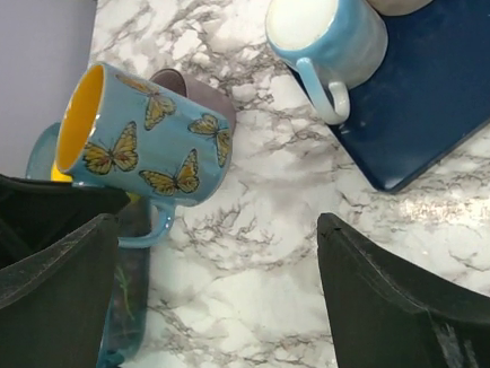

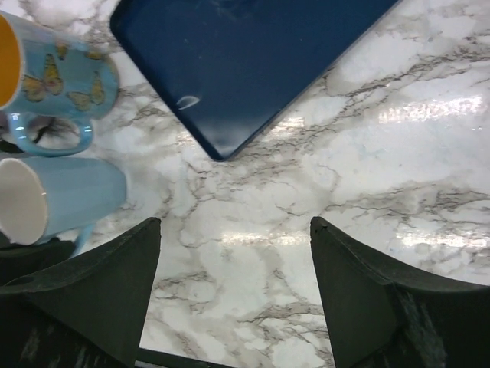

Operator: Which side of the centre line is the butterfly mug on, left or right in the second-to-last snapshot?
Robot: left
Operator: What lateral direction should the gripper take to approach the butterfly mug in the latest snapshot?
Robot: left
